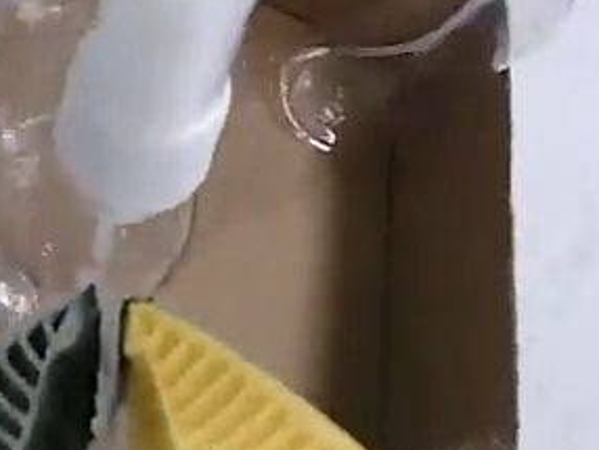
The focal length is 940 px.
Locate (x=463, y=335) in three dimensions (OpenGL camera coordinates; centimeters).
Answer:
(4.2, -2.8, -25.7)

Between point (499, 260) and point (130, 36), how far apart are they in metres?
0.16

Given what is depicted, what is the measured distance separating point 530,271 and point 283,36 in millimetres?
114

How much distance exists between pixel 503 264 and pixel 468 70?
0.06m

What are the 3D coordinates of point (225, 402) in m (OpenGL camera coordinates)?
(-0.009, -0.020, -0.110)

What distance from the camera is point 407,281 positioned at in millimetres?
284

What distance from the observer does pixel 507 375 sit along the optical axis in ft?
0.79

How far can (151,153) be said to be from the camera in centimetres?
12.7

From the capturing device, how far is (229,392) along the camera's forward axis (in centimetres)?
11.2

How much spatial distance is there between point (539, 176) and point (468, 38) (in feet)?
0.29

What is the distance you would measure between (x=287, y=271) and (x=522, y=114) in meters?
0.13

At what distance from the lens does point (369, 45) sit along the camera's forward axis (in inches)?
11.90

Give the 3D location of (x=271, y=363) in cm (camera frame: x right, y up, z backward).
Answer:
(-0.8, -3.8, -26.7)

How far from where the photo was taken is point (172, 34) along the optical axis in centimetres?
10.9

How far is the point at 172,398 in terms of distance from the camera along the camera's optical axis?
112 mm

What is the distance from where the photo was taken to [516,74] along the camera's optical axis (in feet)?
1.20

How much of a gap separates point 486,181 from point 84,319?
16.6cm

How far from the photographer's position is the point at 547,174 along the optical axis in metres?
0.35
